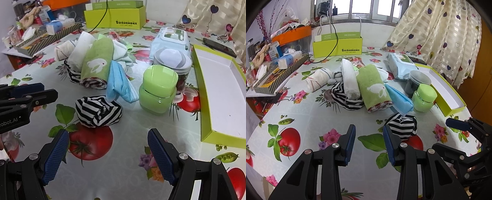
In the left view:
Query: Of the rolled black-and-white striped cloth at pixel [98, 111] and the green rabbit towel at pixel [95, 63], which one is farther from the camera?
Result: green rabbit towel
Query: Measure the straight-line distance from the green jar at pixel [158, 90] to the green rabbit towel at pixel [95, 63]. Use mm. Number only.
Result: 128
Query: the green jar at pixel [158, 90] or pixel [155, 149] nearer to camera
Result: pixel [155, 149]
